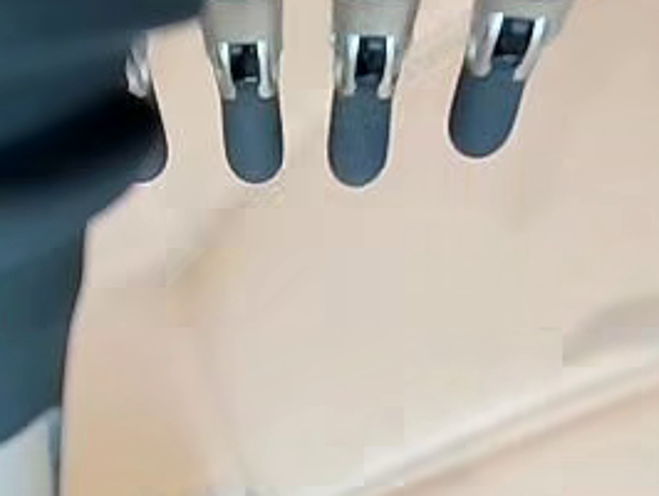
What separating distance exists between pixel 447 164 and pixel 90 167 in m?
0.31

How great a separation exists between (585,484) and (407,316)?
10.3 centimetres

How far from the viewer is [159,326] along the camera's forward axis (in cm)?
46.3

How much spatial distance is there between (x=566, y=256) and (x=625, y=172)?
3.7 centimetres

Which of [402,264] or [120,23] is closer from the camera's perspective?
[120,23]

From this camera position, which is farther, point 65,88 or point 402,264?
point 402,264

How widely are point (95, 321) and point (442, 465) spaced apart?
0.878 ft

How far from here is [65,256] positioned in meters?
0.07

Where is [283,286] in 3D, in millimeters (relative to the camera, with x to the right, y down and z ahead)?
(-24, 21, 412)

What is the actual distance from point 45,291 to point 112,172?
0.042 ft

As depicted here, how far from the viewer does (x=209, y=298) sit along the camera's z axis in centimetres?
44.6

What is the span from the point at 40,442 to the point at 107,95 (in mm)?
37

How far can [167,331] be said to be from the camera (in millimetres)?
459

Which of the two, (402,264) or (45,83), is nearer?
(45,83)

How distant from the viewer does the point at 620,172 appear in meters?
0.32

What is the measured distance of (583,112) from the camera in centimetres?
33.8

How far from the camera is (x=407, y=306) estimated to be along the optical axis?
1.181ft

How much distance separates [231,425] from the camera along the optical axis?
411mm

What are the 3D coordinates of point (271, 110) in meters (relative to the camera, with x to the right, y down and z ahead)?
(-0.013, -0.030, 0.177)

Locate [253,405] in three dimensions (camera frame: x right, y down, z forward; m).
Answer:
(-0.039, 0.083, 0.405)

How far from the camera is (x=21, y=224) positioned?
58mm
